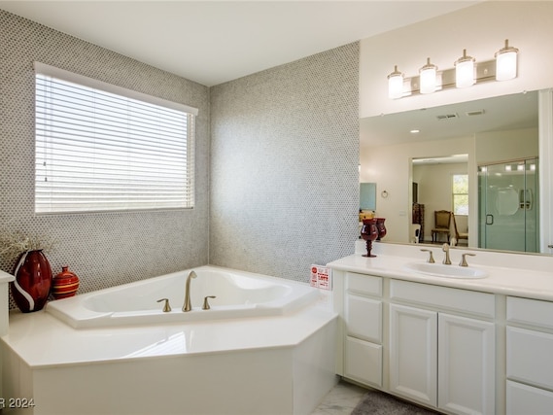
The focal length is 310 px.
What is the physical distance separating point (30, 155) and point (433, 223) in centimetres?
291

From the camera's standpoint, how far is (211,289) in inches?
122

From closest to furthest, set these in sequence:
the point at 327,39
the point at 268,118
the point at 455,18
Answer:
the point at 455,18
the point at 327,39
the point at 268,118

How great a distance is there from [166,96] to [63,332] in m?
2.21

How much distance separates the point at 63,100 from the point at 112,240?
1.16m

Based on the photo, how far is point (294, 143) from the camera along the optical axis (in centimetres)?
285

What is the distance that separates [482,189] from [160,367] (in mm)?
2191

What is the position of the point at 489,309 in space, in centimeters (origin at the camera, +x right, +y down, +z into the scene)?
(108, 52, 153)

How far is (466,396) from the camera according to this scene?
1.61m

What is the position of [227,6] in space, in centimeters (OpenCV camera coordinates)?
(-31, -132, 206)

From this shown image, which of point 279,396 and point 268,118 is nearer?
point 279,396

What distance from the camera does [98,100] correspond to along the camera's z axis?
264 cm

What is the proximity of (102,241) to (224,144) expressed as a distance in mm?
1516

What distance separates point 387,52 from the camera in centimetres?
234

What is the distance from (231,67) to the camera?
3009 millimetres

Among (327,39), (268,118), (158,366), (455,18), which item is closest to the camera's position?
(158,366)

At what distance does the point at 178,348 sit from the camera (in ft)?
5.39

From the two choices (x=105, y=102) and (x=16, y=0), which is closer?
(x=16, y=0)

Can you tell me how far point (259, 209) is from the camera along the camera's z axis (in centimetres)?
313

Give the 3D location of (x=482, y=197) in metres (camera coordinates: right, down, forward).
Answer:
(1.37, -0.06, 1.99)

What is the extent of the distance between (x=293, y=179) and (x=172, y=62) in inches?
60.9

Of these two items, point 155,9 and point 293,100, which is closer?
point 155,9

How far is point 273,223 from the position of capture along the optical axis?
3026mm
